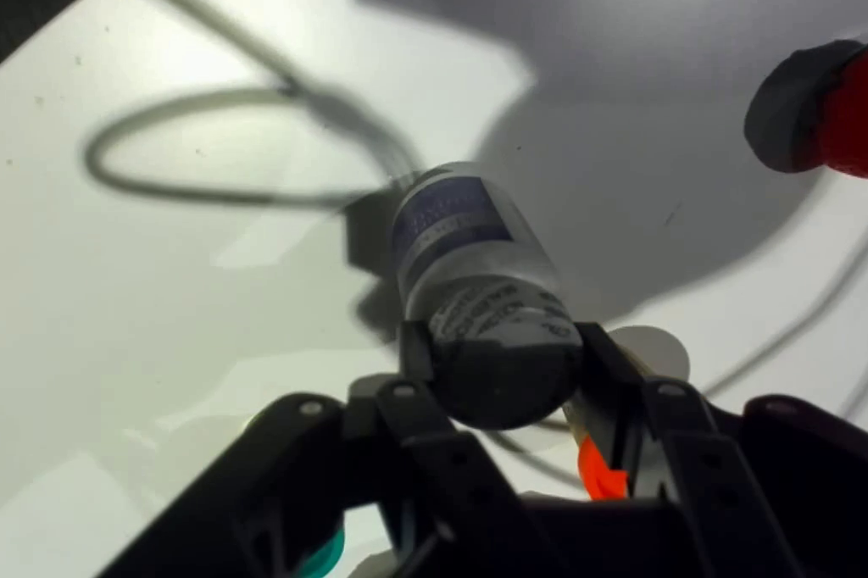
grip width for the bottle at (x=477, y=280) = 3.8 centimetres
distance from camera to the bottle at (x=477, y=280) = 15.5 centimetres
